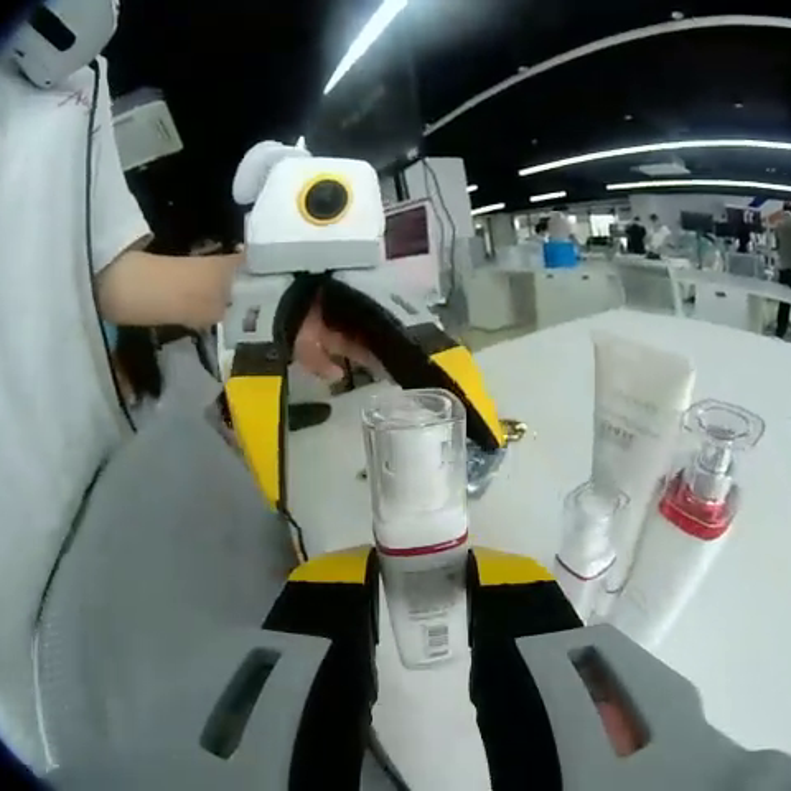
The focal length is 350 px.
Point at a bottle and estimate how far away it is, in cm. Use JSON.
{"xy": [417, 528], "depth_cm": 9.7}
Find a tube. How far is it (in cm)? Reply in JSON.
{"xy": [635, 412], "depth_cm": 14.4}
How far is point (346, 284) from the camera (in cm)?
18.2
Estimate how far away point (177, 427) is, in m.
0.298
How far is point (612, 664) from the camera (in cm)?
4.5
